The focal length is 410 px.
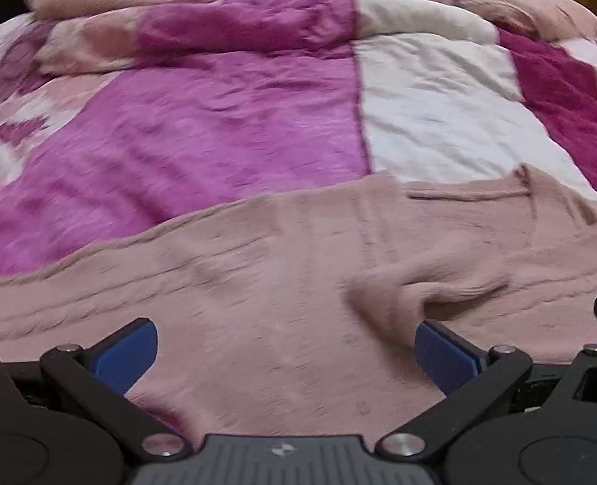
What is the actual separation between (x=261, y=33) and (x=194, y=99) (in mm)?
194

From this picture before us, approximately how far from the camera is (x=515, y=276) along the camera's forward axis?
0.282 m

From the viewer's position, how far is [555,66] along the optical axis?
0.560 m

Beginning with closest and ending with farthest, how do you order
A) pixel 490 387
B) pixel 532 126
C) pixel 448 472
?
pixel 448 472 → pixel 490 387 → pixel 532 126

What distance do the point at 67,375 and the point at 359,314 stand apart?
213 mm

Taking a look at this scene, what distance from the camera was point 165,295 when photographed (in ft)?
0.894

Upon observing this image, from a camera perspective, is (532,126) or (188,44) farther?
(188,44)

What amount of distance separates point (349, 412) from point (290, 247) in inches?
5.52

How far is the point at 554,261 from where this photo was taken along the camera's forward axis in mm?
296

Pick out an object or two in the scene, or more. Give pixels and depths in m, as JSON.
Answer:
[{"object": "quilt", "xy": [230, 120], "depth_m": 0.484}, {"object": "dusty-pink knit sweater", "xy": [262, 262], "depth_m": 0.301}]

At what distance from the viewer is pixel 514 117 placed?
0.521m

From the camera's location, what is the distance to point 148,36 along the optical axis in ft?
1.985

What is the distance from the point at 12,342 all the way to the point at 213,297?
0.503 ft

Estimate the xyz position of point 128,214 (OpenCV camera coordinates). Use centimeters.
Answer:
(-15.8, -2.5, 35.7)

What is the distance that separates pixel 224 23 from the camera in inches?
23.61

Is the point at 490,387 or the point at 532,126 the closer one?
the point at 490,387

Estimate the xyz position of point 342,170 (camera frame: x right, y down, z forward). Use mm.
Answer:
(45, -72, 406)

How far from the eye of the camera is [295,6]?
65.6 cm
